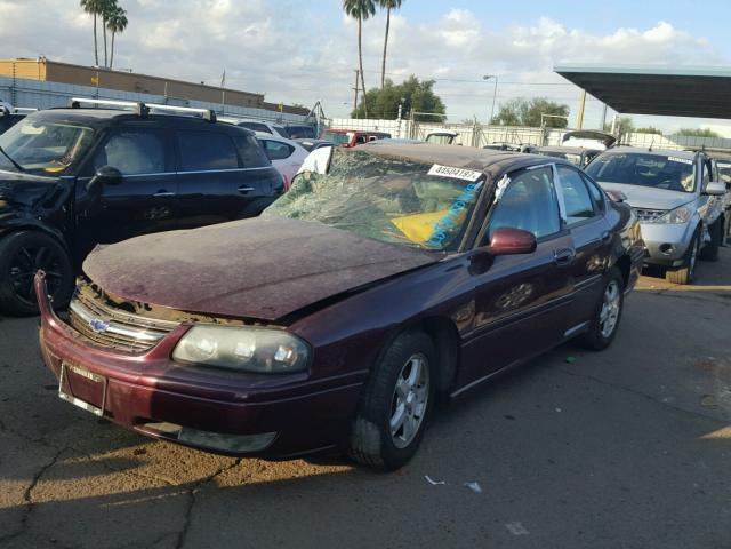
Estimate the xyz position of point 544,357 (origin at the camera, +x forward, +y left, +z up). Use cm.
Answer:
(592, -149, -69)

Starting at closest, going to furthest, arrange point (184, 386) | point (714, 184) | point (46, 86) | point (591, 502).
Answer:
point (184, 386) < point (591, 502) < point (714, 184) < point (46, 86)

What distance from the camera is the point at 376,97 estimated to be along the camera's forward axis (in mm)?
72938

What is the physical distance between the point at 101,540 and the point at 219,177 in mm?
4853

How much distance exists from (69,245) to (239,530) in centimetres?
381

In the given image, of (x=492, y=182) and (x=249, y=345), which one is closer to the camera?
(x=249, y=345)

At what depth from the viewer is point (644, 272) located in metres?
10.5

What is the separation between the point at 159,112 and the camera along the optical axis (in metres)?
7.15

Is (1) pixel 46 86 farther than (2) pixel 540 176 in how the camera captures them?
Yes

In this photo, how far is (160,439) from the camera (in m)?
3.15

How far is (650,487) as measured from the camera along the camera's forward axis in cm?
377

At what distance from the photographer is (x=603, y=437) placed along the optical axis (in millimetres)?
4383

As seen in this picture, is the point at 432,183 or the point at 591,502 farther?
the point at 432,183

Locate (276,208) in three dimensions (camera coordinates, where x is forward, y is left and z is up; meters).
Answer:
(4.95, 0.62, 0.46)

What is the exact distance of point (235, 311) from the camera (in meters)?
3.08

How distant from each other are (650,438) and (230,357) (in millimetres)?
2816

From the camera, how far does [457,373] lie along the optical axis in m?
4.02

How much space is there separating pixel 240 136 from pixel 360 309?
16.1 feet

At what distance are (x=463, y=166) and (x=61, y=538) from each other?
10.1 feet

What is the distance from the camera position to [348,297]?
3.32 metres

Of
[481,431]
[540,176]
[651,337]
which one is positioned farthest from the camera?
[651,337]

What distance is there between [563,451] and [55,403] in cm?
300

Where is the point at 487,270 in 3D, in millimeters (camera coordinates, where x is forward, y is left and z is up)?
(4148, -712, 23)
